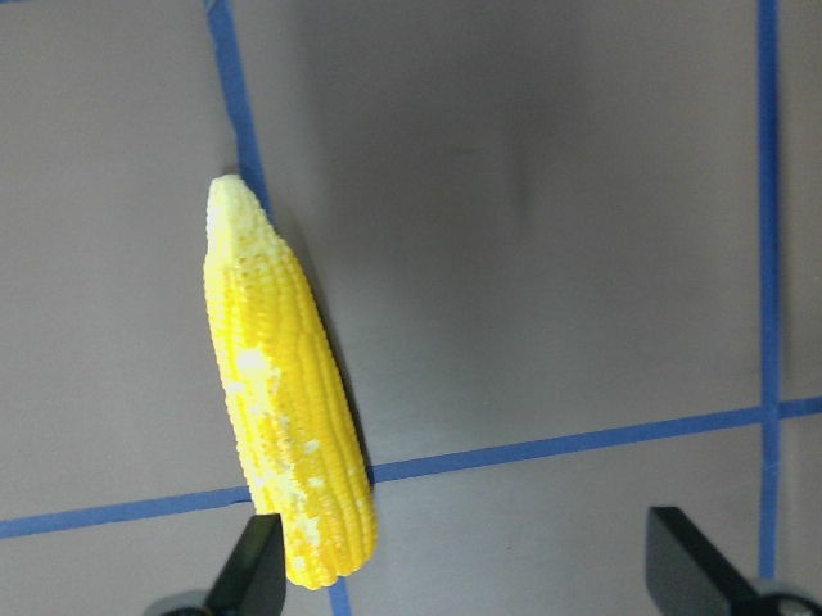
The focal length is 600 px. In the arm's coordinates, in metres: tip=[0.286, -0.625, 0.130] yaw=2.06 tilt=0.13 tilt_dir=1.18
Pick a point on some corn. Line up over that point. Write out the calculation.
Corn: at (298, 445)
Going straight down, the gripper lands at: (418, 368)
Gap right in the image ≈ -0.054 m
Gap up in the image ≈ -0.017 m
Image right, in the arm's axes = (cos(yaw), sin(yaw)) = (cos(2.06), sin(2.06)) = (-0.470, 0.883)
Image up, in the arm's axes = (-sin(yaw), cos(yaw)) = (-0.883, -0.470)
Move = gap right · image right + gap up · image up = -0.054 · (-0.470, 0.883) + (-0.017) · (-0.883, -0.470) = (0.040, -0.040) m
New position = tip + move = (0.286, -0.625) + (0.040, -0.040) = (0.326, -0.665) m
Length of the move = √(0.040² + (-0.040)²) = 0.057 m
Lined up before the move (within 0.02 m)? 0.057 ≥ 0.02, so no
